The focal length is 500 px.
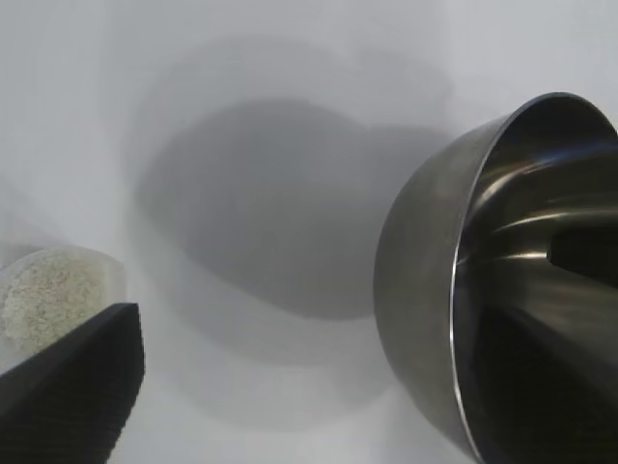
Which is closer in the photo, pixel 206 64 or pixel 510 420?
pixel 510 420

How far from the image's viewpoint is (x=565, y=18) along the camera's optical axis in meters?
0.51

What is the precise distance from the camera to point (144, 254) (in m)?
0.33

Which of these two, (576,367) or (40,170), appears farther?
(40,170)

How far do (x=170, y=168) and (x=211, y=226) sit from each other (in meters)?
0.05

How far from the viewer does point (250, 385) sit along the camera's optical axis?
1.153 ft

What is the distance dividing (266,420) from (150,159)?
7.79 inches

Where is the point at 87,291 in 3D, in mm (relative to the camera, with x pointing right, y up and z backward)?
(-140, -44, -309)

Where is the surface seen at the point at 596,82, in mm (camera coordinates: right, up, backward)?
(291, 141, -521)

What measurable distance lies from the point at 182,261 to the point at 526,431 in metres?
0.27

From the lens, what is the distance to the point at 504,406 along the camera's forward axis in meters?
0.11

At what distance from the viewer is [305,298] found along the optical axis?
14.69 inches

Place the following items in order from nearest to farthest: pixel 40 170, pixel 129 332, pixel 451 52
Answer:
1. pixel 129 332
2. pixel 40 170
3. pixel 451 52

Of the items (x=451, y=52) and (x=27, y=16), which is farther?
(x=451, y=52)

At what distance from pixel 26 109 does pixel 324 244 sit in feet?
0.70

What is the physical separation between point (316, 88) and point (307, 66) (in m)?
0.02

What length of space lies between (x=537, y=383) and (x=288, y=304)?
279 mm

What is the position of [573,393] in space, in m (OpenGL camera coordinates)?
(0.043, -0.029, -0.085)

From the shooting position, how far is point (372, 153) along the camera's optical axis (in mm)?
405

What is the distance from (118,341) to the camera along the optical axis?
0.11 metres

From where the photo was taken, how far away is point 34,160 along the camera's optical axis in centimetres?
30.0

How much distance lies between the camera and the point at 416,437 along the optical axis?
1.335 feet

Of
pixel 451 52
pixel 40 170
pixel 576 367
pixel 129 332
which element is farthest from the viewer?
pixel 451 52
